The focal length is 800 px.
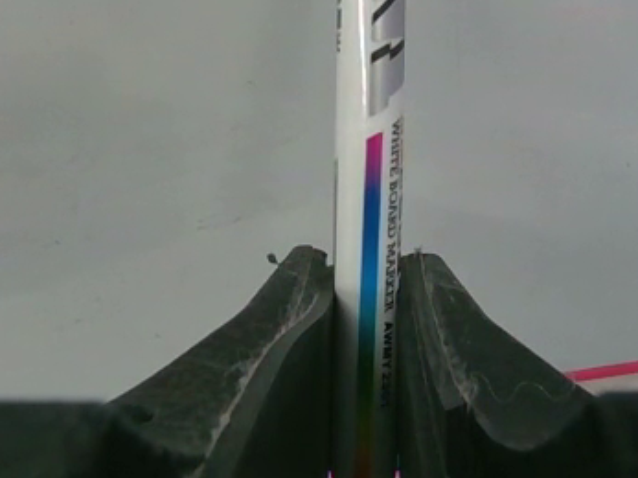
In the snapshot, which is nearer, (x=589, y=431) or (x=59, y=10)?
(x=589, y=431)

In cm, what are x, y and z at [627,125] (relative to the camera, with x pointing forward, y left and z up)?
(17.6, -7.1, 2.6)

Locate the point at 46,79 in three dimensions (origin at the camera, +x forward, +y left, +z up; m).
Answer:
(0.168, 0.056, 0.033)

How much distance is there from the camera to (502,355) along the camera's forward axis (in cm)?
9.1

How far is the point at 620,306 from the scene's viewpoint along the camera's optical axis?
0.228 meters

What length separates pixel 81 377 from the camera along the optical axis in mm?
253

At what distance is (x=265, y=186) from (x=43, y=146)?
0.166 feet

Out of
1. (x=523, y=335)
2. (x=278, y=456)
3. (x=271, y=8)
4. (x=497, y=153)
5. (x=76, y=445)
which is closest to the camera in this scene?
(x=76, y=445)

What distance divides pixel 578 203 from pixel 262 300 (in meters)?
0.111

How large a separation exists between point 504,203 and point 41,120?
10.9 cm

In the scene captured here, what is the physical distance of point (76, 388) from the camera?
25.7cm

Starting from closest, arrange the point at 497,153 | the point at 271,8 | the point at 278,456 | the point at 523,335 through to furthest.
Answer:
the point at 278,456 → the point at 271,8 → the point at 497,153 → the point at 523,335

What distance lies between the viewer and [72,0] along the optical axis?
6.04 inches

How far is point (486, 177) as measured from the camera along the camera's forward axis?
0.620 feet

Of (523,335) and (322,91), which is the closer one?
(322,91)

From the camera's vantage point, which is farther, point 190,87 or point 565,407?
point 190,87

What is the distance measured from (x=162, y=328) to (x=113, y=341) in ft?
0.053

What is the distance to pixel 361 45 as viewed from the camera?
120 mm

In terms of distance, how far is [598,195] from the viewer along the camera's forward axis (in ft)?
0.635

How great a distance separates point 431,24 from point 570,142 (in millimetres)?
48

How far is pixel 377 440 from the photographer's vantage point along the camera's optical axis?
11.8 cm

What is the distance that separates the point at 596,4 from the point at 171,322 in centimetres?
14.3

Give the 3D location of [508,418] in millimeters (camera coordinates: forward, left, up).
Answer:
(72, -17, -16)
